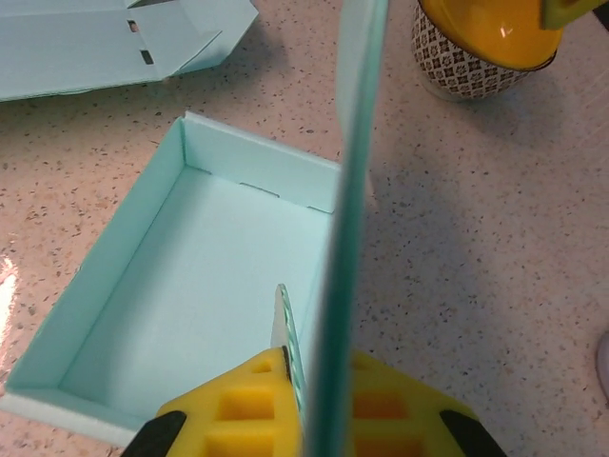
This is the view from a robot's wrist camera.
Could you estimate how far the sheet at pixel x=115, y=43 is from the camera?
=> approximately 261 mm
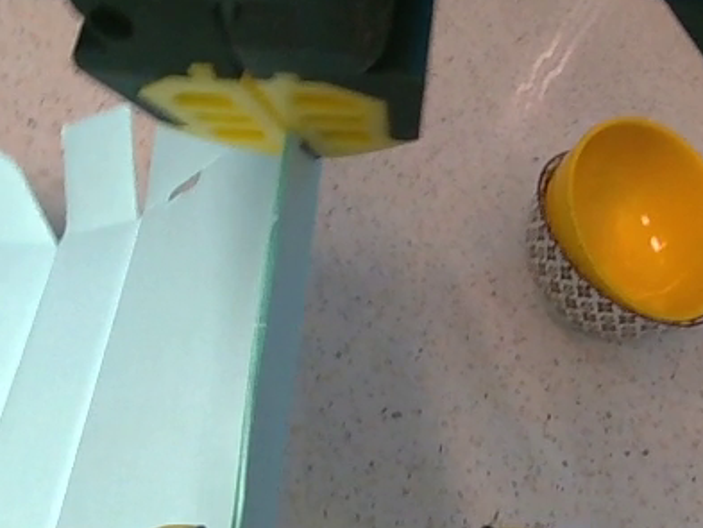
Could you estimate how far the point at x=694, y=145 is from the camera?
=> approximately 563 mm
